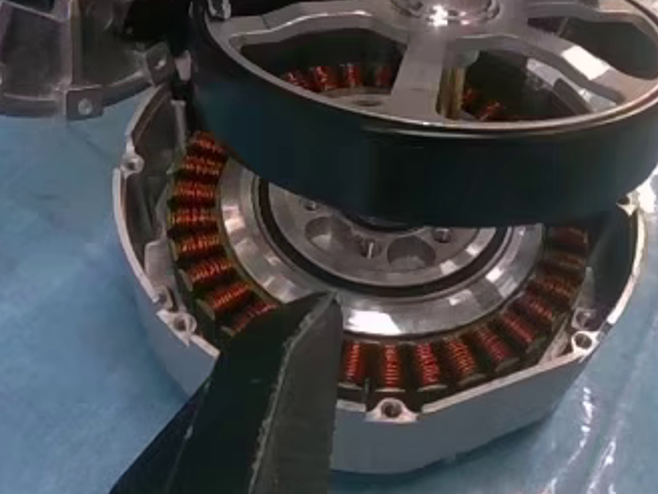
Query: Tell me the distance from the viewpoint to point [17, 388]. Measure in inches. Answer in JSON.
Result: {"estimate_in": 5.7}
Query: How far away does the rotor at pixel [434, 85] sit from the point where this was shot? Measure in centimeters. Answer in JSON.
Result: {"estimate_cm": 12.1}
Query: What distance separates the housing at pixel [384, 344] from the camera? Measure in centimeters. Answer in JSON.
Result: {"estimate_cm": 12.8}
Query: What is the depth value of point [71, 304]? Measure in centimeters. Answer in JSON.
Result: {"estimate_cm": 15.6}
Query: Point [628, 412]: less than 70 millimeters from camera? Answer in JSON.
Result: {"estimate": false}
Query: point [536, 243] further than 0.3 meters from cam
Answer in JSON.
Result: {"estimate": false}
